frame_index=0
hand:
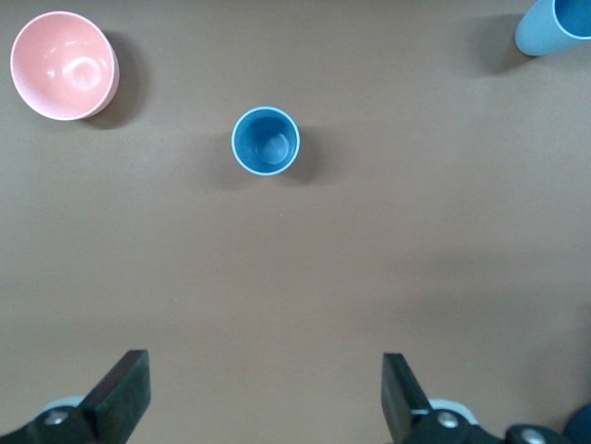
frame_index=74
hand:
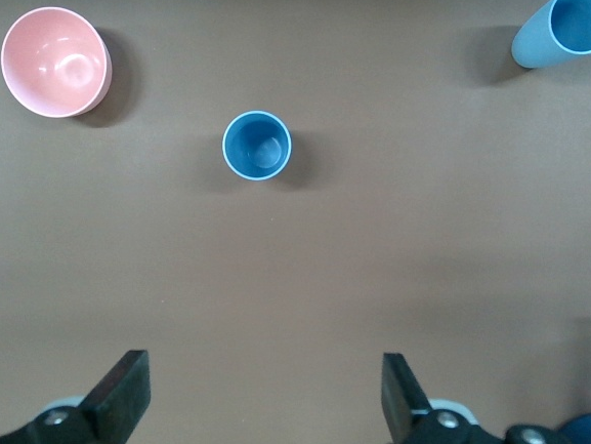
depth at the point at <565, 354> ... 22.9 in
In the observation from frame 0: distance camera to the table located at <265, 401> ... 24.0 in
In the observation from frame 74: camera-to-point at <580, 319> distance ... 22.7 in
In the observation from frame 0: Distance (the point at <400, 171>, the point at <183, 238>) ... 12.9 in
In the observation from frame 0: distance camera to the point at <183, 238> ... 22.9 in
